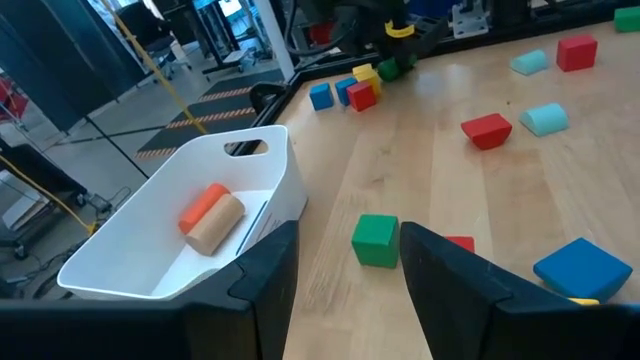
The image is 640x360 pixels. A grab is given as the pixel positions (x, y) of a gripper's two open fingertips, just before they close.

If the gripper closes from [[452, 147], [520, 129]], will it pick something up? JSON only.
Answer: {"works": true}

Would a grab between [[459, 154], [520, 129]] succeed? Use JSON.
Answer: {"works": true}

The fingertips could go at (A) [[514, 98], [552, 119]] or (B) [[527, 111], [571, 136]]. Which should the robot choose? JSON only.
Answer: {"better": "B", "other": "finger_hits_object"}

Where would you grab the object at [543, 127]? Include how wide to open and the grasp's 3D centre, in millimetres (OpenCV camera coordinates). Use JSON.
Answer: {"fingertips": [[511, 127], [575, 116]], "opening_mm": 57, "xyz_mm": [221, -62, 323]}

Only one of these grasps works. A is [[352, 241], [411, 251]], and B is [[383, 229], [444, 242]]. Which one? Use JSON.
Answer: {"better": "A", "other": "finger_hits_object"}

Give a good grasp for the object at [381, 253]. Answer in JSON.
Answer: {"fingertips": [[350, 244], [412, 251]]}

